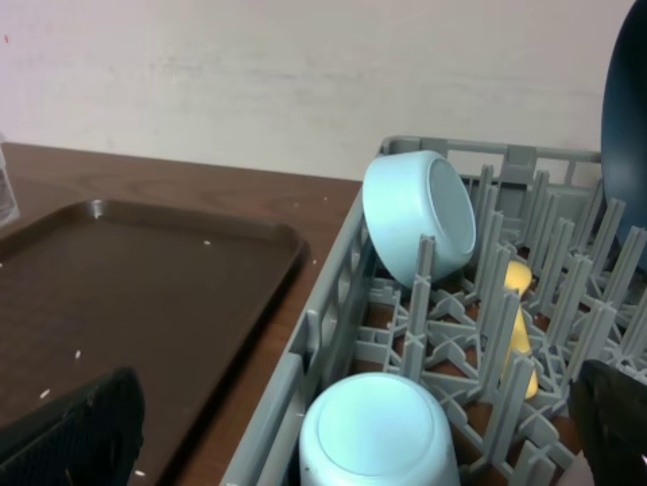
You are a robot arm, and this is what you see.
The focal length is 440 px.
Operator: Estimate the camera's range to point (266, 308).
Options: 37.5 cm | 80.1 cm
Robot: 37.5 cm
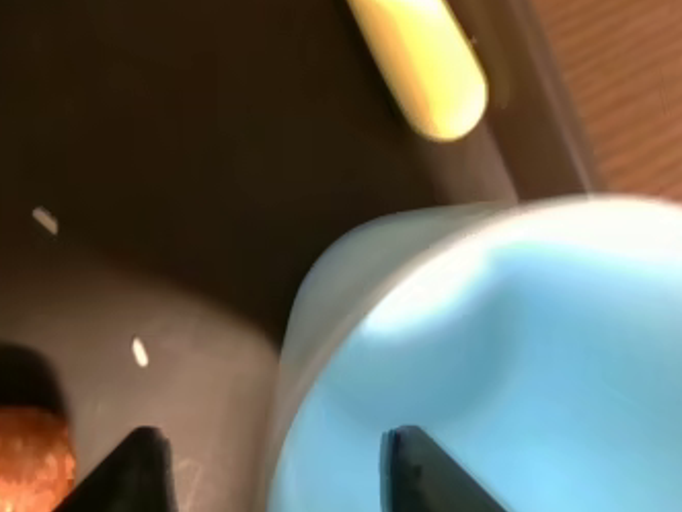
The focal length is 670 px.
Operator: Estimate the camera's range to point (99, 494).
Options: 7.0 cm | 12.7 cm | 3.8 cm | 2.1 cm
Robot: 7.0 cm
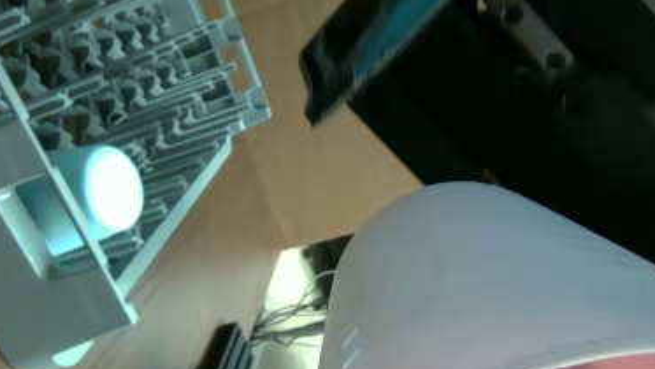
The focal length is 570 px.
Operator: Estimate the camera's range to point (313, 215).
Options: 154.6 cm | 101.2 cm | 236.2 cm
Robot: 101.2 cm
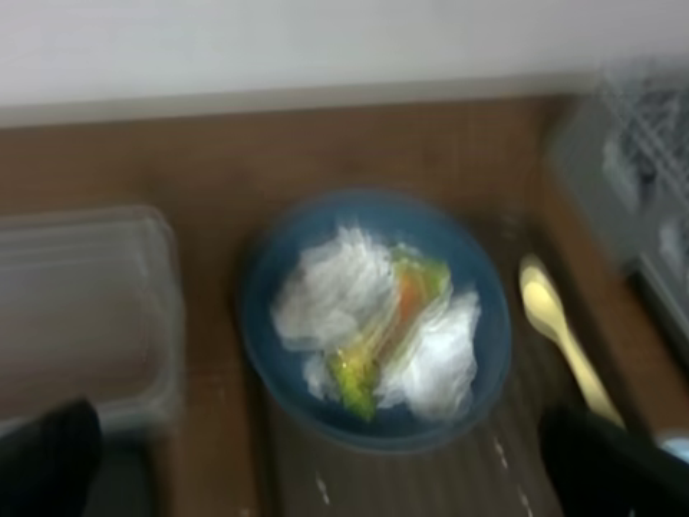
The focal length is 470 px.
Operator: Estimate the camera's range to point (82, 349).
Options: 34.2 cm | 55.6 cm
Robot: 34.2 cm
